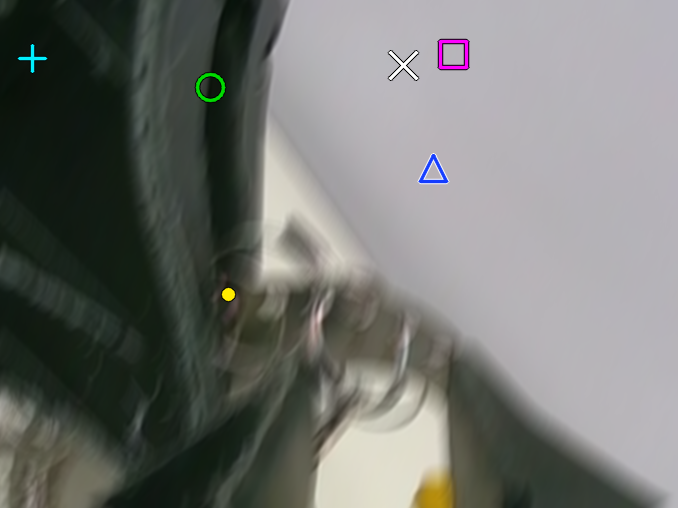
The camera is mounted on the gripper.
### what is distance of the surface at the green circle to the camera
Approx. 14.5 cm

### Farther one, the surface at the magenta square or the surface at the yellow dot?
The surface at the magenta square

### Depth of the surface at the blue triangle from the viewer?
Approx. 80.8 cm

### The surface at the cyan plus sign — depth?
Approx. 12.5 cm

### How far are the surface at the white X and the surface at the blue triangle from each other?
Approx. 10.6 cm

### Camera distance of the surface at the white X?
Approx. 82.4 cm

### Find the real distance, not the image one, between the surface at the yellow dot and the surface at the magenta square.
Approx. 67.4 cm

